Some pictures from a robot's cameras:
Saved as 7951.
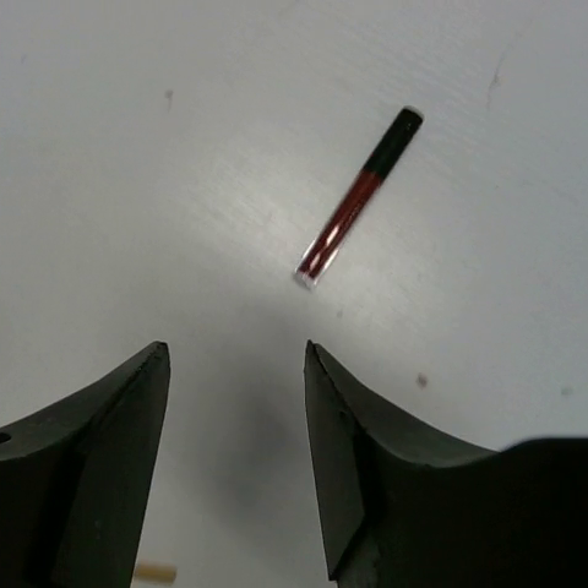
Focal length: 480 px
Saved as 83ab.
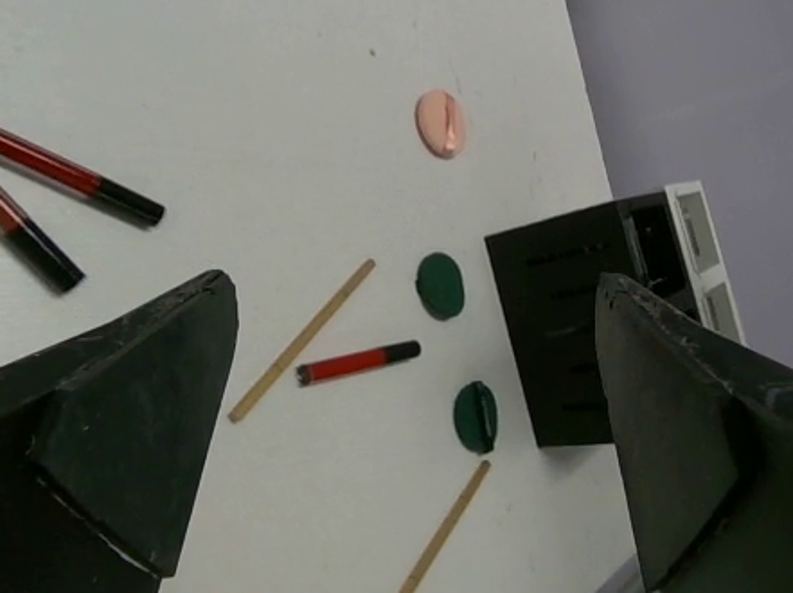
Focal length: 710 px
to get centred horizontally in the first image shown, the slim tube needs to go left.
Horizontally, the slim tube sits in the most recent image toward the left.
